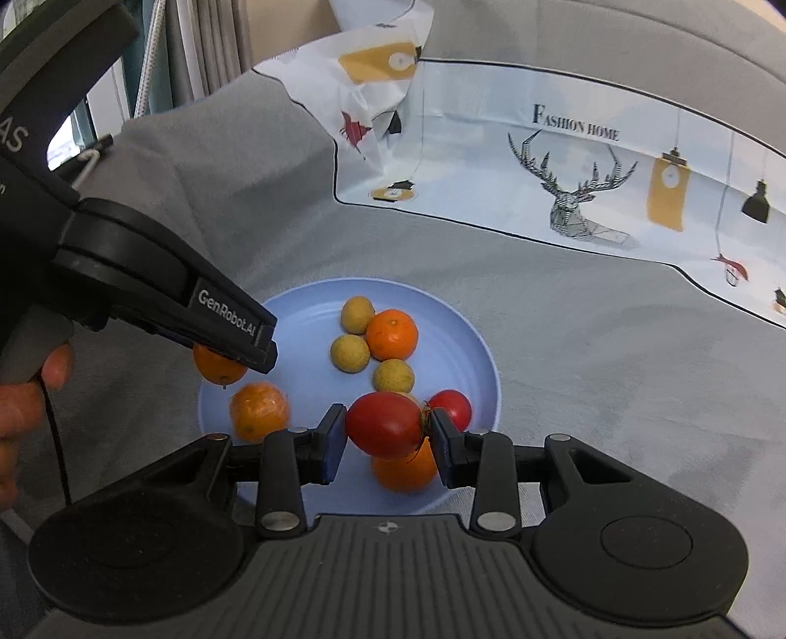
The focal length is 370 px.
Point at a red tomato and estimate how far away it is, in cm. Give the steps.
Pixel: (383, 422)
Edge pixels: (380, 392), (385, 458)
Size in pixels = sqrt((385 - 380)**2 + (458 - 392)**2) = 66 px
True size ~ 2.5 cm
Distance = focal length * true size / size in pixels = 370 * 2.5 / 66 = 14.0 cm
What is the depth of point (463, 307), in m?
0.314
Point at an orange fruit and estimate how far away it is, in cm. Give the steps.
Pixel: (391, 334)
Edge pixels: (365, 336), (418, 333)
Size in pixels = sqrt((418 - 365)**2 + (336 - 333)**2) = 53 px
True size ~ 3.8 cm
Distance = focal length * true size / size in pixels = 370 * 3.8 / 53 = 26.5 cm
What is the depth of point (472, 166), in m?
0.503
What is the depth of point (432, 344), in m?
0.272
